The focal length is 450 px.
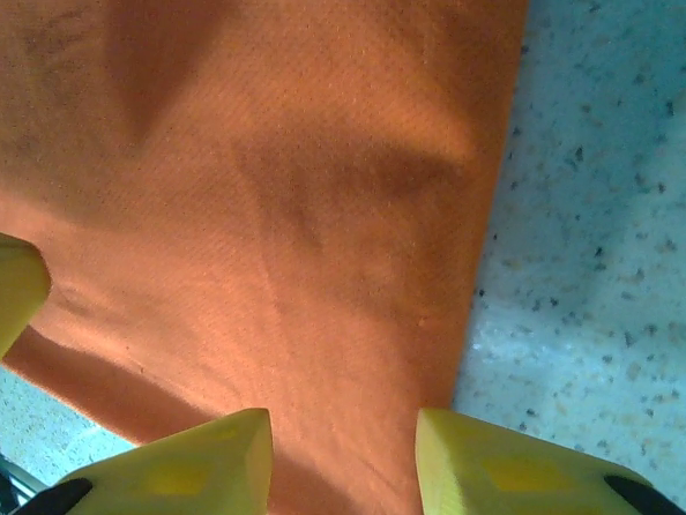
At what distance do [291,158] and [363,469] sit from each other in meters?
0.102

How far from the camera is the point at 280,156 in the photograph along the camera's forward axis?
0.398 ft

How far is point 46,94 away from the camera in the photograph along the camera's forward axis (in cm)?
16.2

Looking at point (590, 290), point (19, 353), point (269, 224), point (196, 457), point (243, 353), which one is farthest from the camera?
point (19, 353)

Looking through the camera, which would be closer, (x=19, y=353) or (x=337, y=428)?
(x=337, y=428)

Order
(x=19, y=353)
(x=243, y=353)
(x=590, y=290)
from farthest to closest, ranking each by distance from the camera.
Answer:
(x=19, y=353)
(x=243, y=353)
(x=590, y=290)

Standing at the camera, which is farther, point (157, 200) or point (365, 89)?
point (157, 200)

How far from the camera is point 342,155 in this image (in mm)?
113

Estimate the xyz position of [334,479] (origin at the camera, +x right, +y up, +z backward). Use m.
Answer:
(-0.003, -0.078, -0.157)

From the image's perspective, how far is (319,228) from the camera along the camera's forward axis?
123 mm

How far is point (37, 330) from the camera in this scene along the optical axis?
221 millimetres

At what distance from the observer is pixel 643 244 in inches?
3.73

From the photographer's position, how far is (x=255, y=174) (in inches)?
4.99

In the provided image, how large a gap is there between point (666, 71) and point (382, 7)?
0.184 feet

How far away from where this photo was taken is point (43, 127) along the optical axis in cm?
17.0

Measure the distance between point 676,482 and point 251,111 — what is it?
0.139 m

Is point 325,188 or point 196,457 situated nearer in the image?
point 196,457

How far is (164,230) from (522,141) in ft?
0.373

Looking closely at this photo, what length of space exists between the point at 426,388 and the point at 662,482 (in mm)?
59

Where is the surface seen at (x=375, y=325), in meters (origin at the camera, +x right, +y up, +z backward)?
(0.009, -0.019, -0.126)

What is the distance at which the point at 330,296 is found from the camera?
130 mm

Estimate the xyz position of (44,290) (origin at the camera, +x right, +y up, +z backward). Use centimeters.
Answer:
(-8.6, -0.9, -12.7)

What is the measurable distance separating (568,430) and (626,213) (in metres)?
0.058
